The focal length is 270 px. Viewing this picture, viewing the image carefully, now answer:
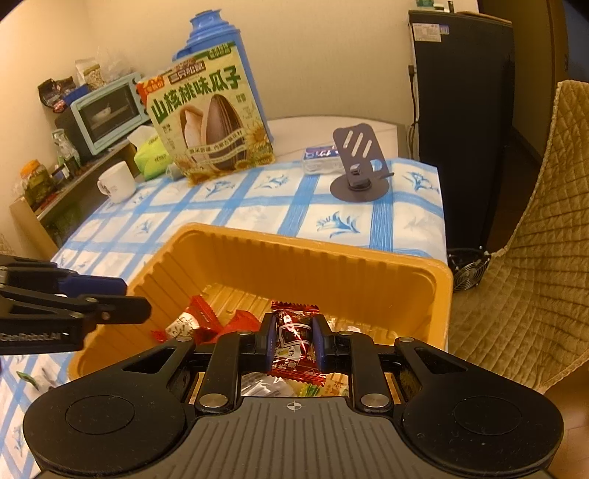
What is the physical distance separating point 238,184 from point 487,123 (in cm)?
68.7

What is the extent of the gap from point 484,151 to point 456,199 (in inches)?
7.55

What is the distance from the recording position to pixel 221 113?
17.18 inches

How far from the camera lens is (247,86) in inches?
16.22

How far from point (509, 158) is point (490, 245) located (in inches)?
12.87

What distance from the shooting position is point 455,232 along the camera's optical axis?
2.765 feet

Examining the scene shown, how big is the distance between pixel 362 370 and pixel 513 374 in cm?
59.3

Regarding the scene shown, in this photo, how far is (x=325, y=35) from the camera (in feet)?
2.590

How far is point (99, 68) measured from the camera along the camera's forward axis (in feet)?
2.837

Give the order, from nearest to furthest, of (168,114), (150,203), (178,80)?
(178,80) → (168,114) → (150,203)

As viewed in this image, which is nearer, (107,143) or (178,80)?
(178,80)

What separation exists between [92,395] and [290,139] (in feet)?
2.063

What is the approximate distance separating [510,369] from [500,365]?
0.097 ft

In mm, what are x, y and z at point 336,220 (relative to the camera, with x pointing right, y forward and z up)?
(54, 351, 44)

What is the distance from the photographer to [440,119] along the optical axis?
2.038 ft

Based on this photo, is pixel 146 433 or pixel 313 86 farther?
pixel 313 86

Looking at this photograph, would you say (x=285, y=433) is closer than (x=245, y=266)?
Yes

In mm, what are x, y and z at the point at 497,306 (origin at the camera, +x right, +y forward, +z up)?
(488, 523, -124)

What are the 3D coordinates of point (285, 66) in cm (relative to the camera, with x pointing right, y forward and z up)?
(-3.4, 92.9, 76.0)

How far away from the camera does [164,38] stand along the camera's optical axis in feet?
2.989

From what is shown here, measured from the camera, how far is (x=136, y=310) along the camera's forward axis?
0.158m

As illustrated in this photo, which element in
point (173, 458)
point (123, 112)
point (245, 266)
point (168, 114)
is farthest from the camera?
point (123, 112)

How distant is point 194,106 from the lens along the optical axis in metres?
0.421
